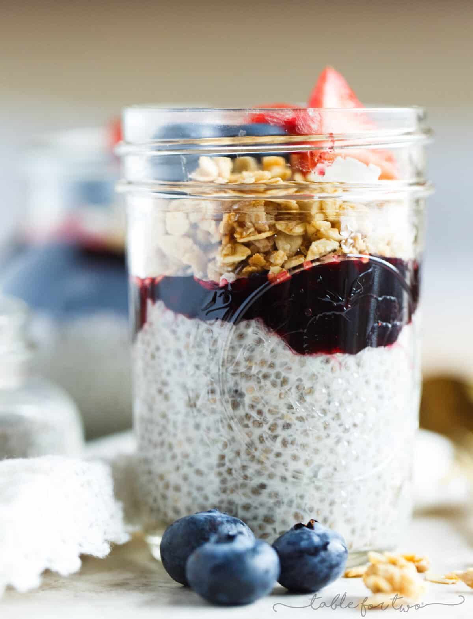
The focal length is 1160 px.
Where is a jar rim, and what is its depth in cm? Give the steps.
Position in the image: (285, 120)
Edge pixels: (123, 130), (426, 125)
Span in the image = √((426 - 123)² + (130 - 125)²) = 303 px
Physical span ≈ 7.7 cm
Distance from the camera = focal length × physical span / span in the image = 1160 × 7.7 / 303 = 29.5 cm
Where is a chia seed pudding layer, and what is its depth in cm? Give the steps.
Position in the image: (276, 417)
Edge pixels: (135, 394), (413, 439)
Span in the image = √((413 - 135)² + (439 - 394)²) = 282 px
Physical span ≈ 7.3 cm
Distance from the camera = focal length × physical span / span in the image = 1160 × 7.3 / 282 = 30.0 cm
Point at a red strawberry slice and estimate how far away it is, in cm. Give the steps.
Position in the image: (347, 122)
Edge pixels: (319, 77), (387, 178)
Span in the image = √((387 - 319)² + (178 - 77)²) = 122 px
Physical span ≈ 3.2 cm
Distance from the camera = focal length × physical span / span in the image = 1160 × 3.2 / 122 = 30.4 cm
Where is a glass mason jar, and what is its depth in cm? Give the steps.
Position in the image: (277, 314)
Edge pixels: (265, 110), (287, 528)
Span in the image = √((287 - 265)² + (528 - 110)²) = 419 px
Physical span ≈ 10.8 cm
Distance from the camera = focal length × physical span / span in the image = 1160 × 10.8 / 419 = 29.9 cm
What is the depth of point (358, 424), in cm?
30.3
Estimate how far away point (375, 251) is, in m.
0.299
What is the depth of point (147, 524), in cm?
32.7
